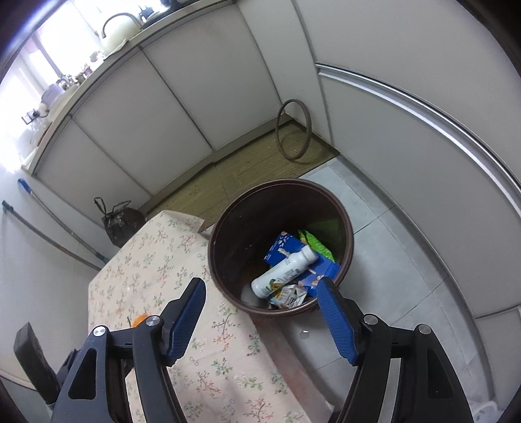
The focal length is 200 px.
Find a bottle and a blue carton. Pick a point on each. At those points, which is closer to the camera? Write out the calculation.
Bottle: at (283, 273), depth ≈ 42.6 cm
Blue carton: at (279, 247), depth ≈ 50.3 cm
Compare the depths: 42.6 < 50.3
Answer: bottle
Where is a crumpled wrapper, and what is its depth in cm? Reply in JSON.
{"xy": [289, 296], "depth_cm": 41.6}
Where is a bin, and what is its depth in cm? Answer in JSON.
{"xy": [260, 221], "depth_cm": 46.6}
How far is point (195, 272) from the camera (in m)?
0.393
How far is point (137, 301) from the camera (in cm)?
41.6
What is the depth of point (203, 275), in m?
0.380
